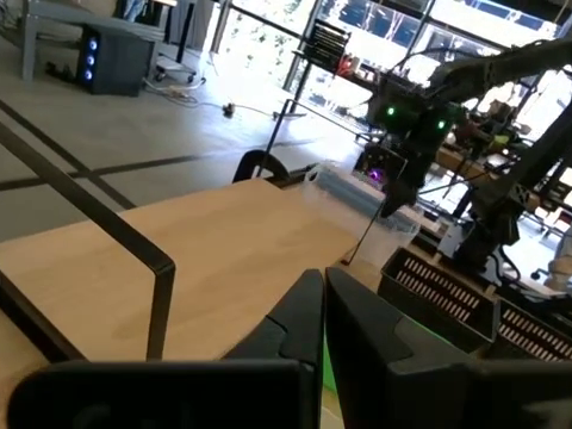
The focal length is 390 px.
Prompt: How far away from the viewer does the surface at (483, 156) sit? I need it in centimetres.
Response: Depth: 201.4 centimetres.

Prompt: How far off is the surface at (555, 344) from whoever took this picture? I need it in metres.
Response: Somewhere near 0.532 metres.

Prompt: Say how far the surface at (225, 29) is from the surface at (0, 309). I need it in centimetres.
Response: Around 479.4 centimetres, point to point.

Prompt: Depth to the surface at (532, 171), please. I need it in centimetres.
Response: Roughly 64.9 centimetres from the viewpoint.

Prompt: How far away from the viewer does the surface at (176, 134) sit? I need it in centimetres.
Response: I'd say 306.3 centimetres.

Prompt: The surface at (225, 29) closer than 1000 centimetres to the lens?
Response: yes

